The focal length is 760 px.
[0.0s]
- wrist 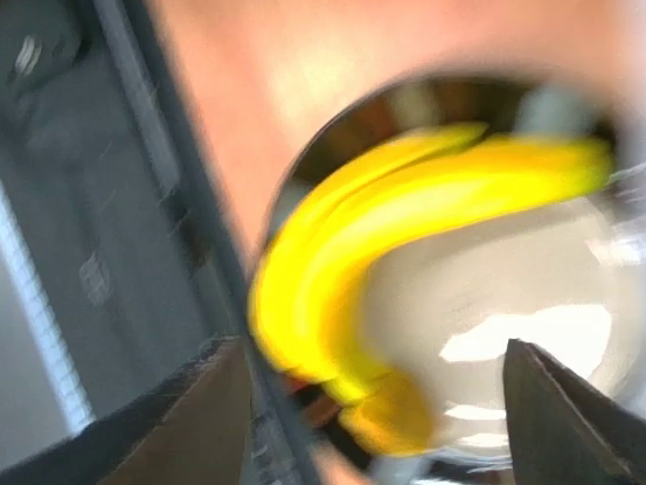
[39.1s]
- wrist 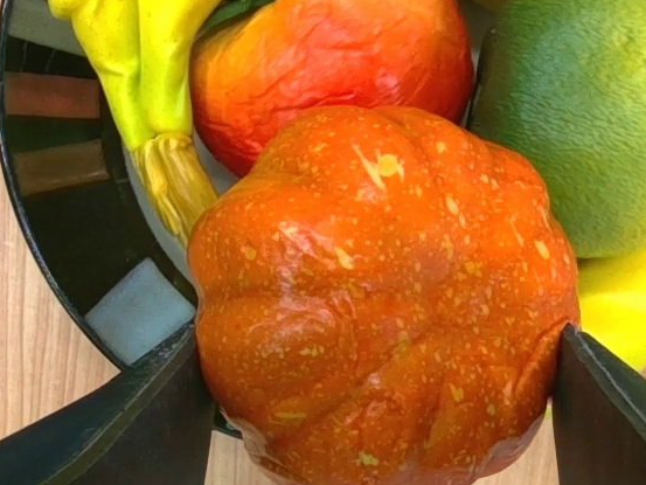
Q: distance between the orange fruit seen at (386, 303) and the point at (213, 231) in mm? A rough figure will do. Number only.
32
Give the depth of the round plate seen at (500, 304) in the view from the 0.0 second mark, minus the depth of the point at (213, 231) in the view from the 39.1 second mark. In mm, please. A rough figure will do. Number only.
238
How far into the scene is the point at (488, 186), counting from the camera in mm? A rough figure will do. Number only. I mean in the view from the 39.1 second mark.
135
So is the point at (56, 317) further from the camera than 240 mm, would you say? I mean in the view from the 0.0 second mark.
Yep.
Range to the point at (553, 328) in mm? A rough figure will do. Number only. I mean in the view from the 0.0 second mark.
359
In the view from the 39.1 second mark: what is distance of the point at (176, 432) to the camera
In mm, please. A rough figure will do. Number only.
123
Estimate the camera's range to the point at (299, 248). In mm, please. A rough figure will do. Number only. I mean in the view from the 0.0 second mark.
331
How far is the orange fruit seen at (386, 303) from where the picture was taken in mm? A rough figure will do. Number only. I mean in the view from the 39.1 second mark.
124
